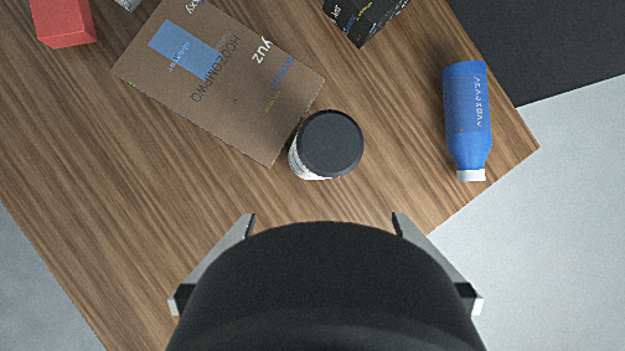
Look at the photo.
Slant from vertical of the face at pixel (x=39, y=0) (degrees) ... 90 degrees
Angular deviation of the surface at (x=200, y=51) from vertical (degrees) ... 90 degrees
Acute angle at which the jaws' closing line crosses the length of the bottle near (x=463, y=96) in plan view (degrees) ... 88 degrees
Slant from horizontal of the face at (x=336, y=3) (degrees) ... 90 degrees
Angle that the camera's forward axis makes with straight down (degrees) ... 7 degrees
